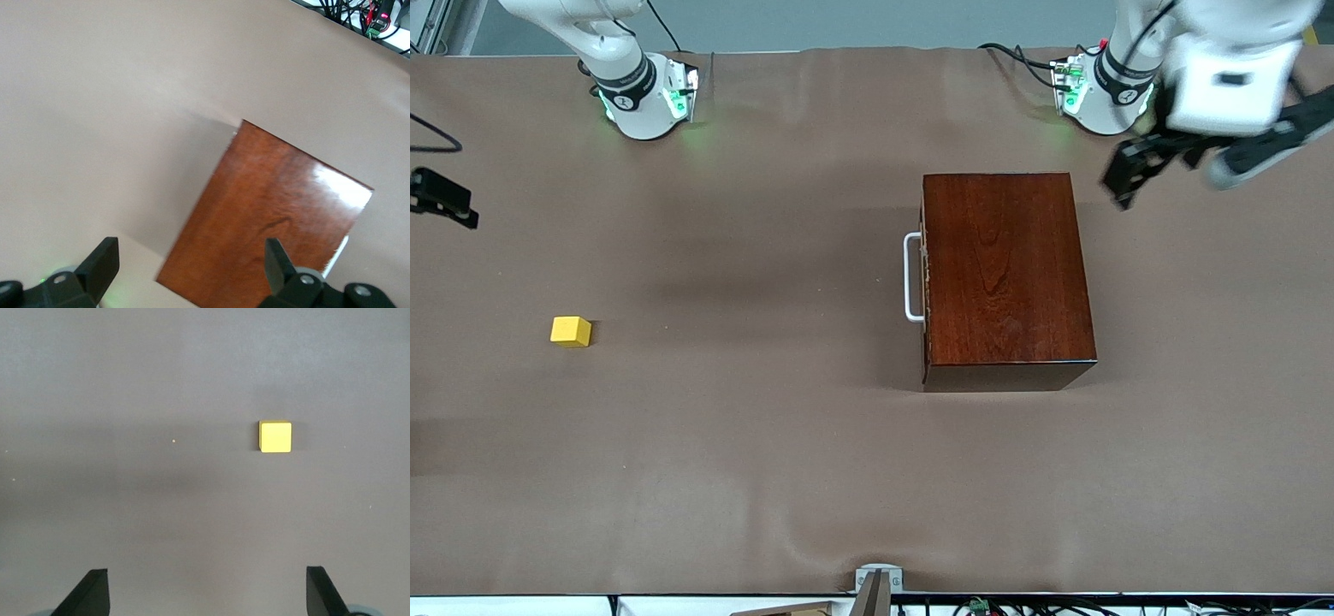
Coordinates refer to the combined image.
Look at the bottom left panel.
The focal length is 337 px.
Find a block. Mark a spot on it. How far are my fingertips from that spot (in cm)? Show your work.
Where the fingertips would meet: at (208, 573), depth ≈ 16.4 cm
Block: at (276, 436), depth ≈ 56.1 cm
Forward = object depth - fingertip depth = 56.1 - 16.4 = 39.7 cm
Right of the fingertips ≈ 8.7 cm
Down from the fingertips ≈ -8.4 cm
Total distance = √(forward² + right² + down²) = √(39.7² + 8.7² + (-8.4)²) = 41.5 cm
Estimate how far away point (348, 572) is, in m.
0.665
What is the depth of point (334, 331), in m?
0.567
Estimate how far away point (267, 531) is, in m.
0.649
